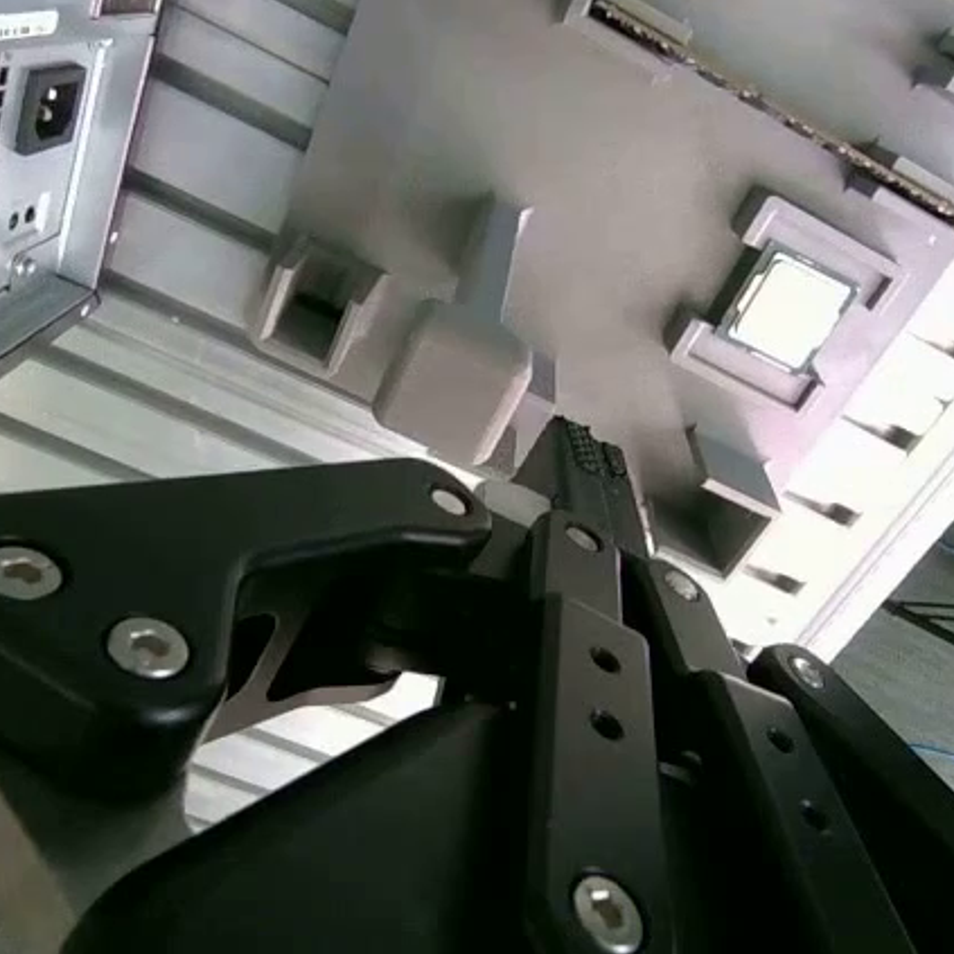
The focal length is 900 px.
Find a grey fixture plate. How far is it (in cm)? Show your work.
Location: (461, 100)
Opposite edges: (344, 51), (907, 317)
Apparent span = √((907 - 344)² + (317 - 51)²) = 623 px
True span ≈ 21.8 cm
Distance from the camera = focal length × true span / apparent span = 900 × 21.8 / 623 = 31.5 cm
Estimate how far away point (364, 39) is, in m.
0.287
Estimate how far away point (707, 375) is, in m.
0.329
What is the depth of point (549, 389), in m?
0.325
